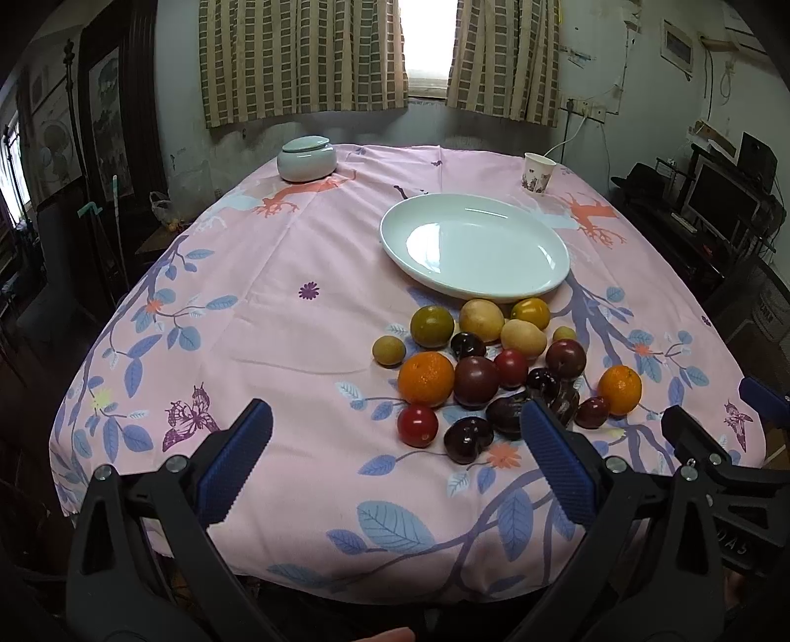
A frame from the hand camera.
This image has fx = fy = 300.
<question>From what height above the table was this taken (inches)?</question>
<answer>approx. 9 in</answer>
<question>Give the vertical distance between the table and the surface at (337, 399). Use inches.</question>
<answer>approx. 0 in</answer>
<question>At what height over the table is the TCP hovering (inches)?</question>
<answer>approx. 4 in</answer>
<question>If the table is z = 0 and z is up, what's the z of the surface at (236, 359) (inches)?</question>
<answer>approx. 0 in</answer>
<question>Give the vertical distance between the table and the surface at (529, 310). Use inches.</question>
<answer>approx. 1 in</answer>
